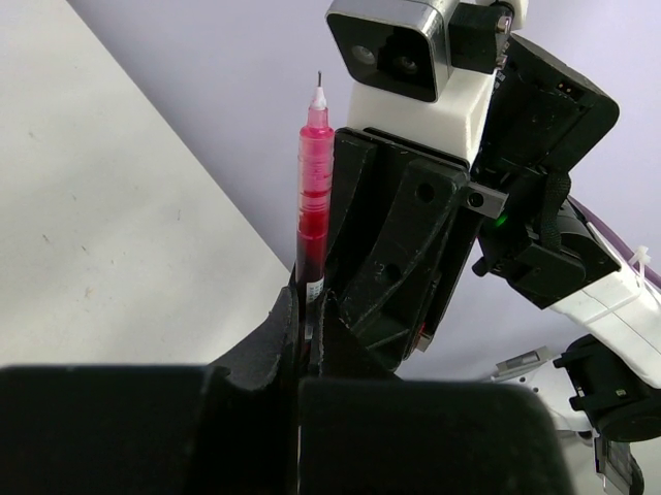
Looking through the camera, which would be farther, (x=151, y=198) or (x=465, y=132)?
(x=151, y=198)

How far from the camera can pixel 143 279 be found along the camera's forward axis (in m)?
0.45

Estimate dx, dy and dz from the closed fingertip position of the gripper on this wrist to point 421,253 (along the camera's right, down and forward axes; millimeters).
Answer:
(41, -17, 3)

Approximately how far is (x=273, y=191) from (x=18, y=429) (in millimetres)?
679

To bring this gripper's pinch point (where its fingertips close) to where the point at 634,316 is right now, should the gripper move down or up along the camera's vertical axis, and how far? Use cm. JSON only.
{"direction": "down", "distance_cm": 3.2}

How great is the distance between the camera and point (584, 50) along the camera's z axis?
1.679ft

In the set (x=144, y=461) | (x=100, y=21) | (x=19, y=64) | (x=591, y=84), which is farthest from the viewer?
(x=100, y=21)

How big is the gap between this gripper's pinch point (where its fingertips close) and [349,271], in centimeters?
4.0

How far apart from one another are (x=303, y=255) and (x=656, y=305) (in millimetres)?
309

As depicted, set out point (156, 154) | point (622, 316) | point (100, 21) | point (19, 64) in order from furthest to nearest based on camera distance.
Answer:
point (100, 21) → point (156, 154) → point (19, 64) → point (622, 316)

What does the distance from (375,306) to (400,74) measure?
0.291ft

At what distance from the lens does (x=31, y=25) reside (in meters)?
0.48

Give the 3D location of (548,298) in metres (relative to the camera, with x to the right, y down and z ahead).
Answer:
(0.146, 0.032, 0.266)

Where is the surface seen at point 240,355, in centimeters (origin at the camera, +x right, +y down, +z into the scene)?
(-1.9, 2.2, 8.6)

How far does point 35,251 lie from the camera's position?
0.37 metres

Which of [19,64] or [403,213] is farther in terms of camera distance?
[19,64]

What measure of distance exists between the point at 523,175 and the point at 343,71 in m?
0.43

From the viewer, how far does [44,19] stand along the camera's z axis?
501 millimetres

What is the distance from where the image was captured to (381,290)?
0.16 m

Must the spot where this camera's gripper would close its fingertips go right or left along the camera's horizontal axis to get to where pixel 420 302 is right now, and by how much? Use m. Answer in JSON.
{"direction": "right", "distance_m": 0.046}

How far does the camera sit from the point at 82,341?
368mm

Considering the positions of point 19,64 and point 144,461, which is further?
point 19,64

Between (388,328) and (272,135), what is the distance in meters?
0.53

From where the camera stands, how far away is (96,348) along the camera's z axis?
37.7 centimetres

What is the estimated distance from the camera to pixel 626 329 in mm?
310

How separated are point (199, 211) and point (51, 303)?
25.7 centimetres

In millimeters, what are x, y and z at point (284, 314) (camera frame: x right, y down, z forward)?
(-13, 18, 114)
